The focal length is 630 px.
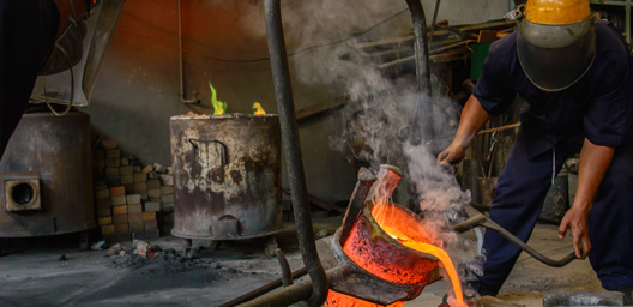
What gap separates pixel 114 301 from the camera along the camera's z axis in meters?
4.07

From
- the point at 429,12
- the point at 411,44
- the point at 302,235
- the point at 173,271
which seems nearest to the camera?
the point at 302,235

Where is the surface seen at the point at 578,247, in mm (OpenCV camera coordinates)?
(1259, 455, 3185)

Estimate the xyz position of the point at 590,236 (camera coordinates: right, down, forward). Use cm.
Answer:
(144, 44, 349)

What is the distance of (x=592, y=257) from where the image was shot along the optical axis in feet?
11.4

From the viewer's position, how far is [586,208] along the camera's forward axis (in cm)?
315

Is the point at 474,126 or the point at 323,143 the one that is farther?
the point at 323,143

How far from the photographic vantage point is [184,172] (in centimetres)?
517

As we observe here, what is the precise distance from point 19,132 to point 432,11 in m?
5.60

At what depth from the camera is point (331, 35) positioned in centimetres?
782

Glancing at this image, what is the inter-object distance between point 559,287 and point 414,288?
9.40 ft

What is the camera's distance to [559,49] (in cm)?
305

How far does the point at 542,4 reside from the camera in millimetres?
3098

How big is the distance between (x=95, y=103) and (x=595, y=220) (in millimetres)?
4942

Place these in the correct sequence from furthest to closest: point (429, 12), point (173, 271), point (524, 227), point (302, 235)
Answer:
point (429, 12) > point (173, 271) > point (524, 227) > point (302, 235)

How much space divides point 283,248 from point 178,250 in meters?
0.97

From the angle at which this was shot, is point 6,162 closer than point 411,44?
Yes

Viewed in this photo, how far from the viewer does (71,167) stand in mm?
5442

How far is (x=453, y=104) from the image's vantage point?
294 inches

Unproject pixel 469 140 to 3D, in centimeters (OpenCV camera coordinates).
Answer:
(84, -7, 360)

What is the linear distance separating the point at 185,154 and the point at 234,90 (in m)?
2.32

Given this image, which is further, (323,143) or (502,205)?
(323,143)

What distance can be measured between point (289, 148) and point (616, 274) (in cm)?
259
